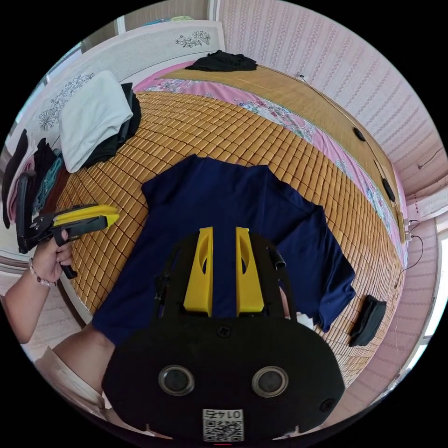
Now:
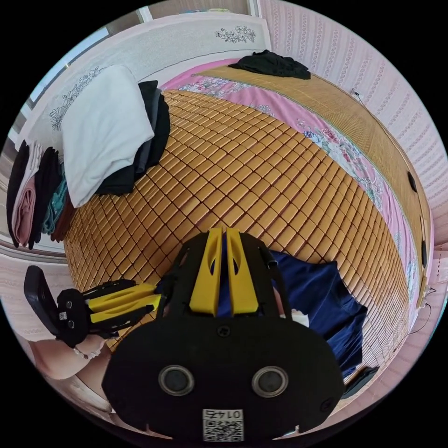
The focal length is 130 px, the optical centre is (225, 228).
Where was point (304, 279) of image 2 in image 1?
[242, 175]
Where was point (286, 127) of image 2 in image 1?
[224, 102]
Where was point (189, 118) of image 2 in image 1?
[155, 107]
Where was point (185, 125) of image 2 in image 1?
[152, 112]
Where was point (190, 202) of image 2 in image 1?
[157, 149]
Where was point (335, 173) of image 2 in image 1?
[262, 122]
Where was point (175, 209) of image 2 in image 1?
[147, 155]
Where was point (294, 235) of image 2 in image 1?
[230, 155]
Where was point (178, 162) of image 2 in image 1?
[149, 132]
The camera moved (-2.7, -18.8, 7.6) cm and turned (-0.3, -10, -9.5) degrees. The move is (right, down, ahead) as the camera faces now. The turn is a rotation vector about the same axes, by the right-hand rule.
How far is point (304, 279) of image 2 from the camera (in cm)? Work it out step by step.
Same point in image 1: (242, 175)
Lens distortion: too large to triangulate
Depth by eye ≈ 18.2 cm
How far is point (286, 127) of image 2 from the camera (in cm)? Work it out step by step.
Same point in image 1: (224, 102)
Lens distortion: too large to triangulate
Depth by eye ≈ 25.9 cm
